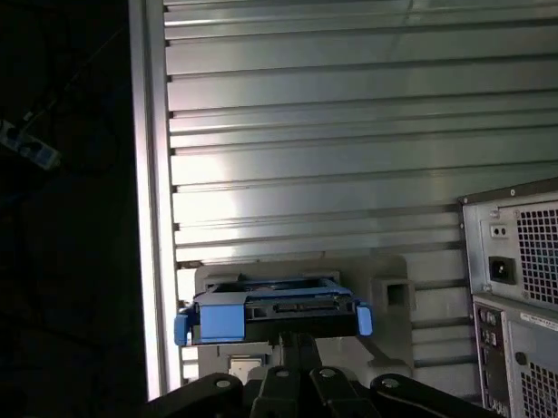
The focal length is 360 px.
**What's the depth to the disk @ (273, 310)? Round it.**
9 inches

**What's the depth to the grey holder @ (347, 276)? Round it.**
15 inches

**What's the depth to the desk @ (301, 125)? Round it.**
15 inches

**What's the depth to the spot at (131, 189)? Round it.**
47 inches

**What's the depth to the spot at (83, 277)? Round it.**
46 inches

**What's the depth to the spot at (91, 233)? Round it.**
46 inches

